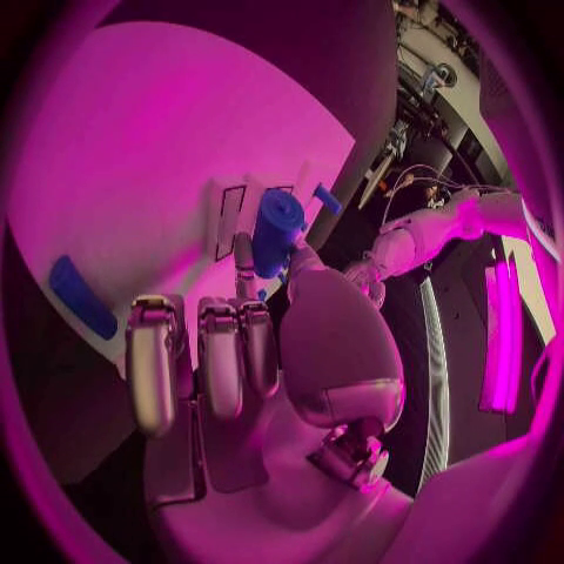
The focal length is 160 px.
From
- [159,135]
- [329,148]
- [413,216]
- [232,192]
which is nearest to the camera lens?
[159,135]

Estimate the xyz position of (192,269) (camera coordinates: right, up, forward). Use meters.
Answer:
(-0.073, 0.008, 0.124)

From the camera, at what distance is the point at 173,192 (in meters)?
0.072

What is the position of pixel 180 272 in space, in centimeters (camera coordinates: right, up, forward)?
(-7.8, 0.6, 11.4)

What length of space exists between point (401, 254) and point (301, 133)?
332mm

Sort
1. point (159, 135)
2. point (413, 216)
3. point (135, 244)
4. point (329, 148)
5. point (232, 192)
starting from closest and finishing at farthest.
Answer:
point (159, 135), point (135, 244), point (232, 192), point (329, 148), point (413, 216)

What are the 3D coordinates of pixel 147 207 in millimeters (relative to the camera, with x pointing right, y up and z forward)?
(-69, 31, 64)

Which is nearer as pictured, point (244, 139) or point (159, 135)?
point (159, 135)

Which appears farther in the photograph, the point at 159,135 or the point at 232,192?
the point at 232,192

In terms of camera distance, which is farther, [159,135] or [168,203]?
[168,203]

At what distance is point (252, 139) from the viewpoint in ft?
0.297

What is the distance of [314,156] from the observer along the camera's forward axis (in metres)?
0.165

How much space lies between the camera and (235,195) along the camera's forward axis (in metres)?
0.098

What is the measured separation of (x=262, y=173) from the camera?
0.121m

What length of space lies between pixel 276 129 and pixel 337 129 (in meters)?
0.120

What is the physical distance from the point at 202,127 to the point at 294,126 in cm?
8.2

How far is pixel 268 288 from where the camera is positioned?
393mm

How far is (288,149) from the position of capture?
12.4 cm

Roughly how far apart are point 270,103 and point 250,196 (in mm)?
55

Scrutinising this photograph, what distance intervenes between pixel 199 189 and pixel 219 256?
1.99 inches

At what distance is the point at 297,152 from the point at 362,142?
0.842 ft

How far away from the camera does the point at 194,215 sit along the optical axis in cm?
9.5

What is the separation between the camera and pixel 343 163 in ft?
0.847
